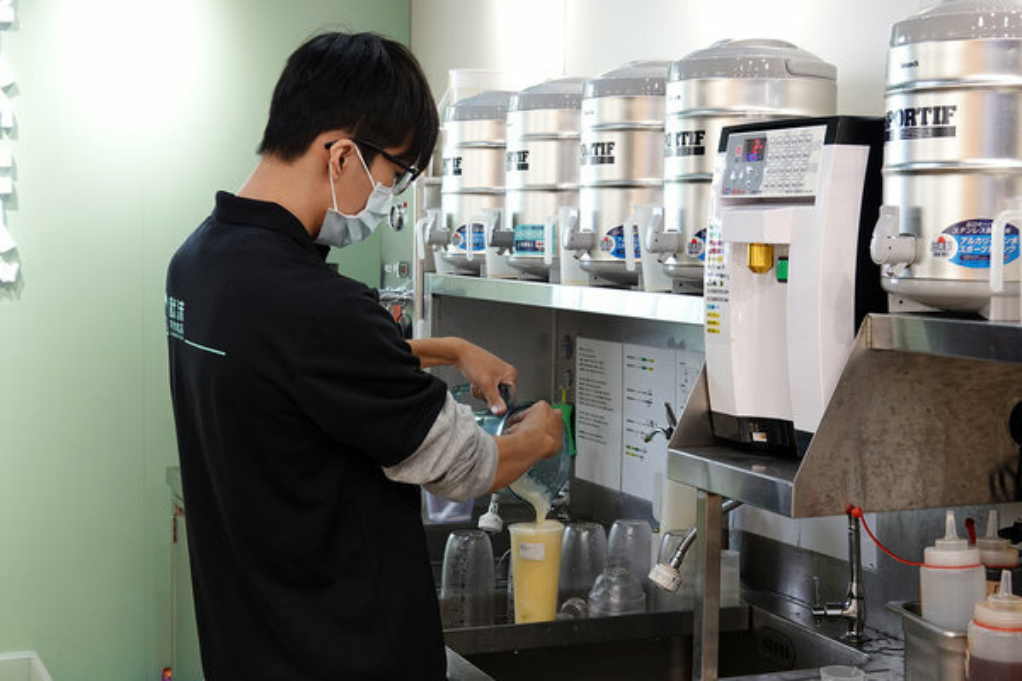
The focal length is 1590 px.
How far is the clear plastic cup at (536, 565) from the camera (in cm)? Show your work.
Edges: (536, 522), (539, 622)
Physical span ≈ 16.2 cm
Span in pixels = √((539 - 536)² + (622 - 522)²) = 100 px
Depth = focal length · physical span / span in pixels = 1590 · 16.2 / 100 = 257.6 cm
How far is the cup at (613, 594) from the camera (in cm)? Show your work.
Edges: (588, 595), (646, 595)
Physical span ≈ 9.6 cm
Span in pixels = 646 - 588 = 58 px
Depth = focal length · physical span / span in pixels = 1590 · 9.6 / 58 = 263.2 cm
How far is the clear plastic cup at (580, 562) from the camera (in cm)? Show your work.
Edges: (588, 521), (581, 598)
Physical span ≈ 13.1 cm
Span in pixels = √((588 - 581)² + (598 - 521)²) = 77 px
Depth = focal length · physical span / span in pixels = 1590 · 13.1 / 77 = 270.5 cm
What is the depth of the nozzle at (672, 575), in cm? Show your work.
Edges: (670, 531), (661, 609)
Physical span ≈ 12.5 cm
Span in pixels = √((670 - 661)² + (609 - 531)²) = 79 px
Depth = focal length · physical span / span in pixels = 1590 · 12.5 / 79 = 251.6 cm
